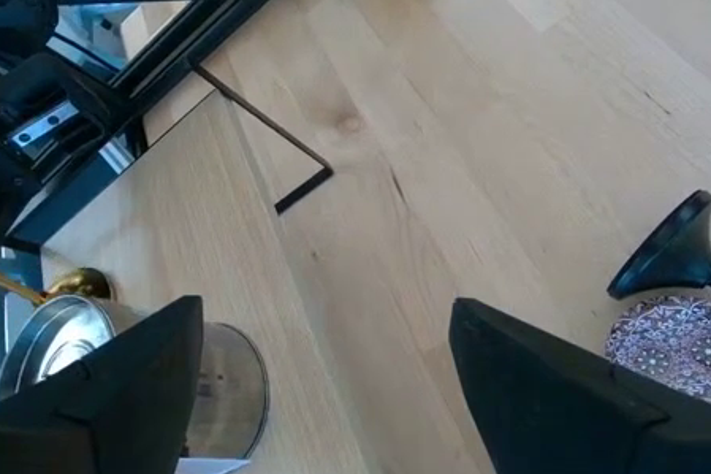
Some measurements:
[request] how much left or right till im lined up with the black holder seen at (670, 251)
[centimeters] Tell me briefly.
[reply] Roughly 17.6 cm to the right.
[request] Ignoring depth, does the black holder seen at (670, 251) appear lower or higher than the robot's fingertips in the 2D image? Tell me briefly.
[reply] The black holder seen at (670, 251) is higher in the 2D image.
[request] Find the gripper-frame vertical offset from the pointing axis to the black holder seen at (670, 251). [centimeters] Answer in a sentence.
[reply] Go 4.0 cm down.
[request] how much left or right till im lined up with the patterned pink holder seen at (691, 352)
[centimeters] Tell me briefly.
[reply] Roughly 18.5 cm to the right.
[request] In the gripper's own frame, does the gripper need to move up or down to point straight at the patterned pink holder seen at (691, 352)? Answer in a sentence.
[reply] Move the gripper down.
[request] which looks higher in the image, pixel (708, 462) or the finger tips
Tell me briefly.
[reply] The finger tips are higher in the image.
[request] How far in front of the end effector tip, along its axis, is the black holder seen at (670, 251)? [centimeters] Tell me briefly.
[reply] Around 13.3 cm to go.
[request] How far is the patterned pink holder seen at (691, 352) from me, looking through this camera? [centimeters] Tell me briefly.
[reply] 24.5 cm.
